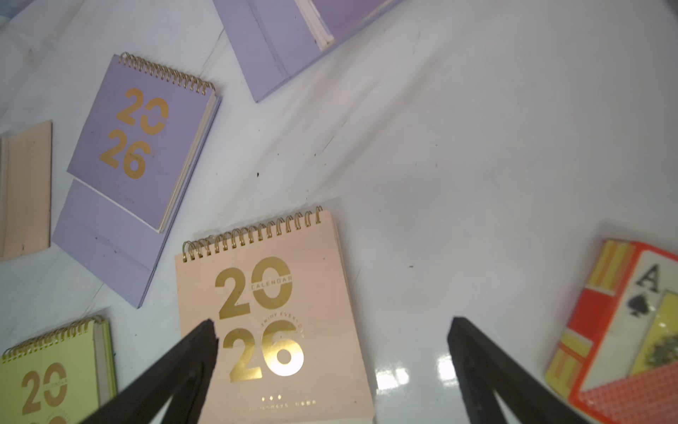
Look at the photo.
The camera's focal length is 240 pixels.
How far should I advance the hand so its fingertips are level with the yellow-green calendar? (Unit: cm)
About 7.0 cm.
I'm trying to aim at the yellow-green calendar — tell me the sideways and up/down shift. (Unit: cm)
26.4 cm left, then 15.3 cm down.
